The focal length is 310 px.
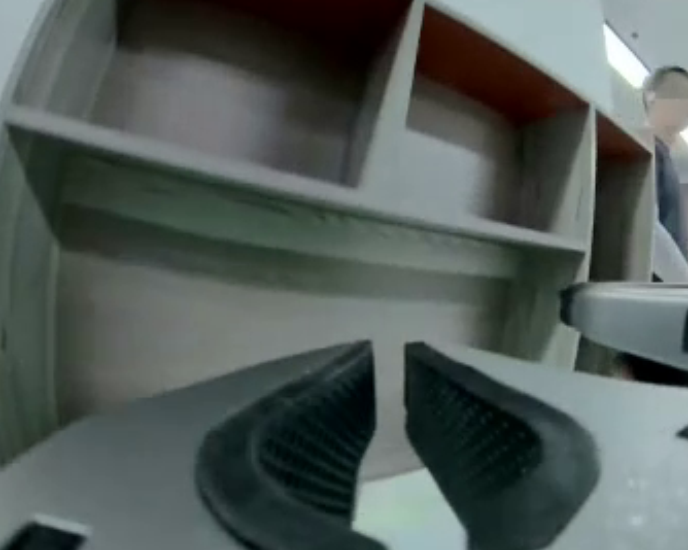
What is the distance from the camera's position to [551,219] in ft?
1.295

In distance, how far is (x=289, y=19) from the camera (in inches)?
11.29

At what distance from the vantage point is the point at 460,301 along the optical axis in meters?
0.442

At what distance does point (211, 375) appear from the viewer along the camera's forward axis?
0.357 meters

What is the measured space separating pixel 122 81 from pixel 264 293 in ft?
0.942

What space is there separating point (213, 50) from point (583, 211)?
519mm

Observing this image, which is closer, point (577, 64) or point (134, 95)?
point (134, 95)

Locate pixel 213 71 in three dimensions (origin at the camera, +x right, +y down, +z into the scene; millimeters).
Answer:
(-158, -221, 295)

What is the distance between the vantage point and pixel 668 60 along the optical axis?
4.764 ft

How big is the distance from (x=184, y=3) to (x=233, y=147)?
193mm

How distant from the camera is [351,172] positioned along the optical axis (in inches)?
12.56

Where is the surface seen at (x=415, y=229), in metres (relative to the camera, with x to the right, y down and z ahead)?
(0.090, -0.056, 0.385)

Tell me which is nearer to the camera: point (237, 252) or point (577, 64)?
point (237, 252)

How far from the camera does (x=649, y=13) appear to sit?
43.67 inches

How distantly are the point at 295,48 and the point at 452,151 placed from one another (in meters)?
0.258

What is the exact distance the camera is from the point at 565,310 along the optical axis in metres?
0.134

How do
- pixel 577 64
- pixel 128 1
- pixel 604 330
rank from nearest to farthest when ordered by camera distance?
pixel 604 330 → pixel 128 1 → pixel 577 64

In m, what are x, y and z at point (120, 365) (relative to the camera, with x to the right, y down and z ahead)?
(-0.248, 0.111, 0.324)

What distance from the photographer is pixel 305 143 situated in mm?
342

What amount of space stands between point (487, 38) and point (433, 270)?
30.1cm

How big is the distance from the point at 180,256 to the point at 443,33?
1.239 ft

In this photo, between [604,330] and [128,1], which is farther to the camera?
[128,1]

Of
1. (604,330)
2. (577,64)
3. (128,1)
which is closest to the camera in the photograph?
(604,330)
